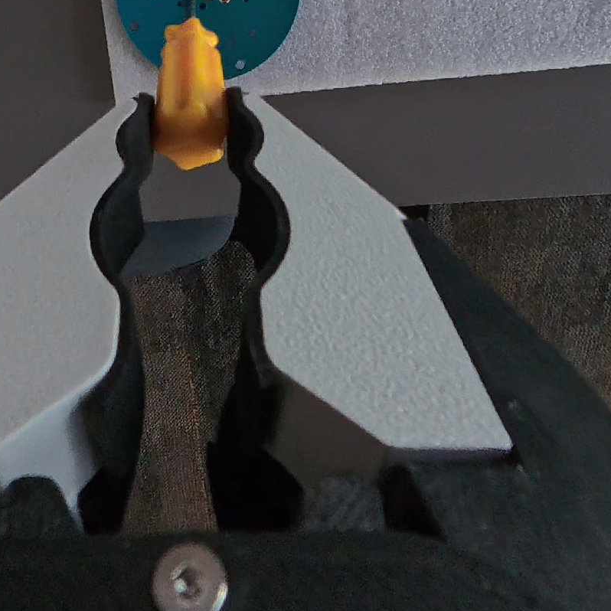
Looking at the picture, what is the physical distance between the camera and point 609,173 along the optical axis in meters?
0.336

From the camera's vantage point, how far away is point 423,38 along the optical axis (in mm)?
271

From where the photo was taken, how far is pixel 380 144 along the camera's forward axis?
30.4 centimetres

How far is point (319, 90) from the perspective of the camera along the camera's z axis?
278 millimetres

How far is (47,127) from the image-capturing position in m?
0.268
